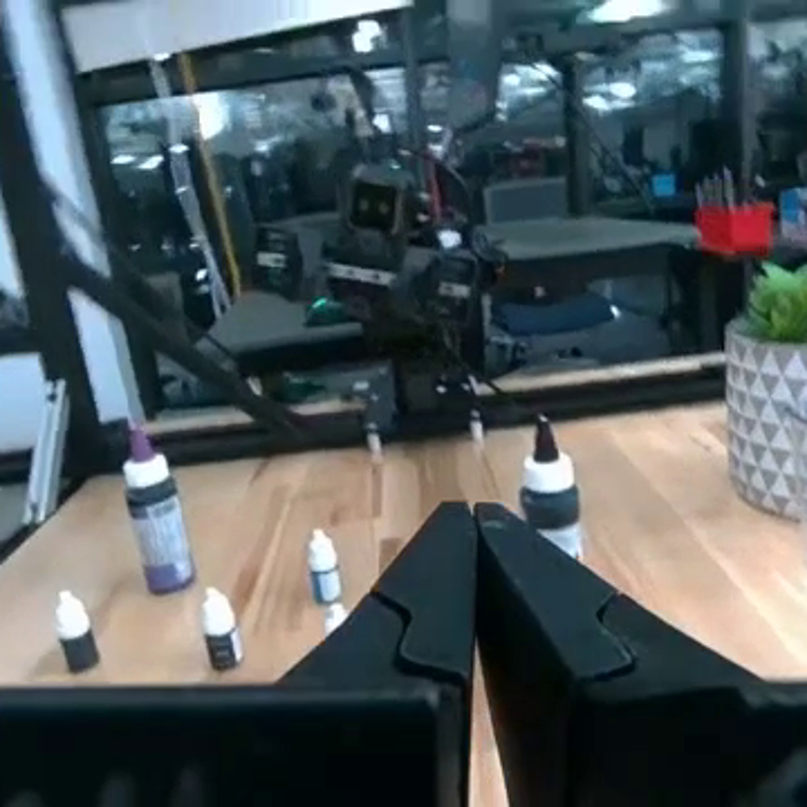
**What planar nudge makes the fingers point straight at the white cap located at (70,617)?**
20.9 cm to the left / 21.4 cm down

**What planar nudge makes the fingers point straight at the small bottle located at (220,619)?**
11.5 cm to the left / 20.4 cm down

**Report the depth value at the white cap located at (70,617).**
roughly 43.2 cm

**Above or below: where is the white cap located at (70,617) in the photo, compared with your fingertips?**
below

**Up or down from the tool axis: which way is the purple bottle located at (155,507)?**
down

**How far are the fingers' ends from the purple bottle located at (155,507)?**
roughly 43.4 cm

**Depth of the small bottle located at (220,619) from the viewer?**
roughly 41.5 cm

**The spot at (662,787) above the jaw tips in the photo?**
no

